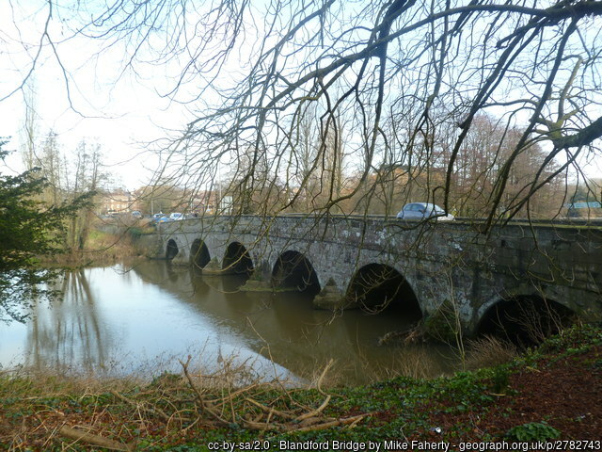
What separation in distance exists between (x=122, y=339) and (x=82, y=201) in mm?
4014

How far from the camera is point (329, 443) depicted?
339 cm

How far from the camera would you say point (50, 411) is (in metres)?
4.27

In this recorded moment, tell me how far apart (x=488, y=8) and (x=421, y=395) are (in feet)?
12.0

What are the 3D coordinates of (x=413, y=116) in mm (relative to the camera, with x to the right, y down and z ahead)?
(1061, -1035, 3986)

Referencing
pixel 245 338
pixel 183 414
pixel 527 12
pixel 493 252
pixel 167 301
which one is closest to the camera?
pixel 527 12

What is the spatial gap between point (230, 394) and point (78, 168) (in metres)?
9.54

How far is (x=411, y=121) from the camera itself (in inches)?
155

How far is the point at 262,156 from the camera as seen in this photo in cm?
307

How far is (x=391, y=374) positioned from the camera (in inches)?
313

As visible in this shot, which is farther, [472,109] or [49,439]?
[49,439]

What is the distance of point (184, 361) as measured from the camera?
9094 mm

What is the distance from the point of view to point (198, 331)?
38.8 ft

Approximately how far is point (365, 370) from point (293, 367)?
1.59 metres

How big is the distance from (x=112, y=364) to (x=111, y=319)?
4.68m

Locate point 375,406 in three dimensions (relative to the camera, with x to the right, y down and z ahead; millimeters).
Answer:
(768, 1850, 4336)

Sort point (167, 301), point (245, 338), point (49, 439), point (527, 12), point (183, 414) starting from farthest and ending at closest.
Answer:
point (167, 301) → point (245, 338) → point (183, 414) → point (49, 439) → point (527, 12)

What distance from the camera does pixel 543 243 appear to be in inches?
259

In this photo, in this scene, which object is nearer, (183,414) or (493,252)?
(183,414)

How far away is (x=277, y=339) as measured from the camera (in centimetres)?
1128

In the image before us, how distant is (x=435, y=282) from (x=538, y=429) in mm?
6394

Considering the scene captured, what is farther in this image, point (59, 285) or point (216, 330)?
point (59, 285)

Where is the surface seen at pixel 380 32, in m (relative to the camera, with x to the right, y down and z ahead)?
(0.55, -1.34, 2.92)
